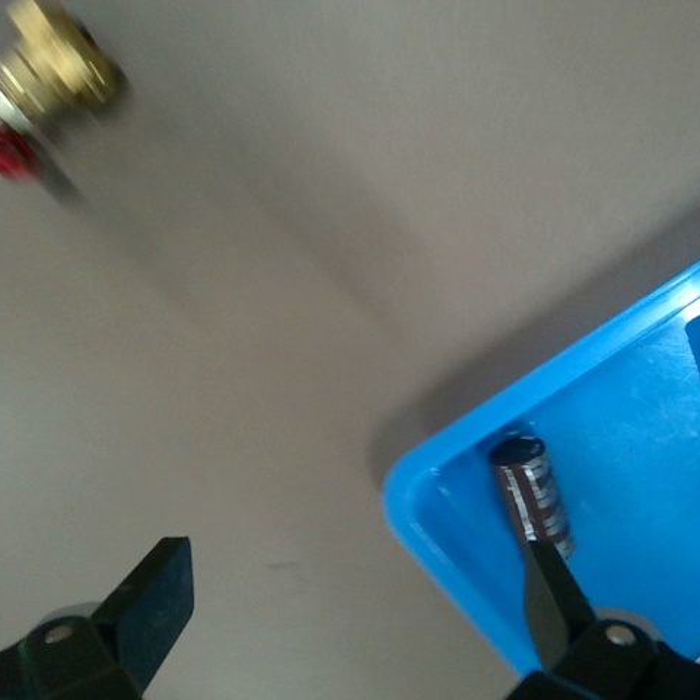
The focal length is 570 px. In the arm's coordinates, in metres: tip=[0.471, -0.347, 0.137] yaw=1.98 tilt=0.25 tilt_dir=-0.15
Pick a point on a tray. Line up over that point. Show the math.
Tray: at (433, 496)
Going straight down, the gripper lands at: (409, 395)
Offset right in the picture ≈ 0.013 m
Offset up in the picture ≈ -0.055 m
Picture right, in the arm's axes = (cos(yaw), sin(yaw)) = (cos(1.98), sin(1.98)) = (-0.398, 0.917)
Picture up, in the arm's axes = (-sin(yaw), cos(yaw)) = (-0.917, -0.398)
Move = offset right · picture right + offset up · picture up = 0.013 · (-0.398, 0.917) + (-0.055) · (-0.917, -0.398) = (0.045, 0.034) m
Goal = tip + move = (0.471, -0.347) + (0.045, 0.034) = (0.516, -0.313) m
Distance to move = √(0.045² + 0.034²) = 0.056 m
Lined up before moving (within 0.02 m)? 0.056 ≥ 0.02, so no
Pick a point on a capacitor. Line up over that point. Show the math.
Capacitor: at (535, 496)
Going straight down, the gripper lands at: (409, 395)
Offset right in the picture ≈ 0.064 m
Offset up in the picture ≈ -0.039 m
Picture right, in the arm's axes = (cos(yaw), sin(yaw)) = (cos(1.98), sin(1.98)) = (-0.398, 0.917)
Picture up, in the arm's axes = (-sin(yaw), cos(yaw)) = (-0.917, -0.398)
Move = offset right · picture right + offset up · picture up = 0.064 · (-0.398, 0.917) + (-0.039) · (-0.917, -0.398) = (0.010, 0.074) m
Goal = tip + move = (0.471, -0.347) + (0.010, 0.074) = (0.481, -0.273) m
Distance to move = √(0.010² + 0.074²) = 0.075 m
Lined up before moving (within 0.02 m)? 0.075 ≥ 0.02, so no
